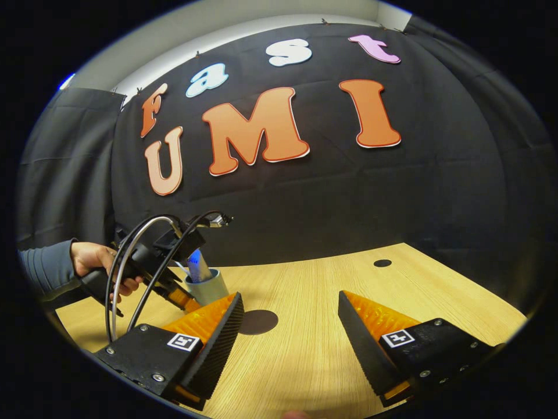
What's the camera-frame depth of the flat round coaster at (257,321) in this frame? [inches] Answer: It's about 11.2 inches away.
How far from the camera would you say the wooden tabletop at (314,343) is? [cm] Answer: Depth: 20.1 centimeters.
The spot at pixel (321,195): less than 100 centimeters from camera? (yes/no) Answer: Yes
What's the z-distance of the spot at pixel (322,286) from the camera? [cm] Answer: I'd estimate 39.3 centimeters.
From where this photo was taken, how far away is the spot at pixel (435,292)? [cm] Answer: The depth is 21.6 centimeters.
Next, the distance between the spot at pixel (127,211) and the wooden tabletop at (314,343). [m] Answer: Looks like 1.196 meters.
